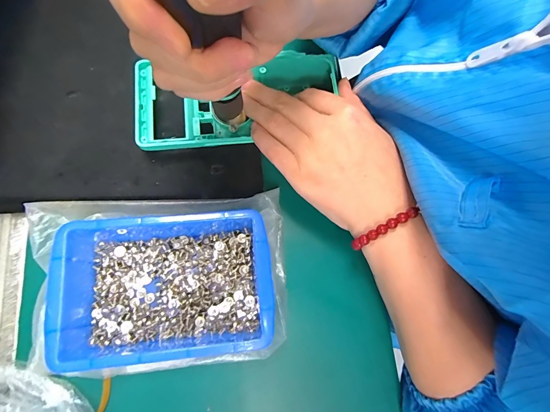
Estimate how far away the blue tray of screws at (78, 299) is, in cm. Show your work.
Opposite edges: (45, 300), (276, 300)
Actual span: about 17.6 cm
Apparent span = 276 - 45 = 231 px
Focal length: about 320 px
Depth = focal length * actual span / apparent span = 320 * 17.6 / 231 = 24.4 cm
